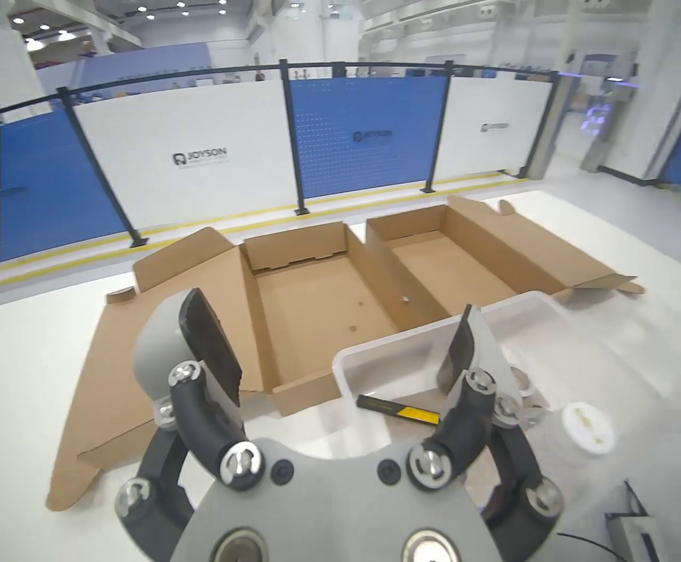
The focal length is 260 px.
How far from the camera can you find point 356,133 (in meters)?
2.27

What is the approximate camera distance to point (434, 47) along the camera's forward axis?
2872 millimetres

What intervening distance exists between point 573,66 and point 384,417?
491.2 centimetres

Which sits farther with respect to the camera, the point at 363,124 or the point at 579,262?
the point at 363,124

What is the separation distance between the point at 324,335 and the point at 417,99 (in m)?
2.66

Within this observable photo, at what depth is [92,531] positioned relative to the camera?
0.732 feet

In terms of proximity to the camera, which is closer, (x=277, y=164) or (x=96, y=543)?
(x=96, y=543)

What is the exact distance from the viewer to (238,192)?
7.506ft

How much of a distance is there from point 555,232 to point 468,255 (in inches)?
11.27

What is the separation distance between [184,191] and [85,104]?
808 millimetres

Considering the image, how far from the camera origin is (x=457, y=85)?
7.275 feet

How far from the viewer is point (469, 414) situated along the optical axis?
0.07 m

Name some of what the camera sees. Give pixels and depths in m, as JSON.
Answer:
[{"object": "bin", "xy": [383, 346], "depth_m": 0.278}]

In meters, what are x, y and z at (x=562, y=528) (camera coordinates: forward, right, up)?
(0.216, 0.223, -0.232)

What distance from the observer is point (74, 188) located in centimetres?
178.9

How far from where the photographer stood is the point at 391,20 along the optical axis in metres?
2.65

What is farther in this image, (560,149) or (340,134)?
(560,149)

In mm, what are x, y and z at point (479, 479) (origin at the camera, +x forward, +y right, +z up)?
(258, 152, -198)
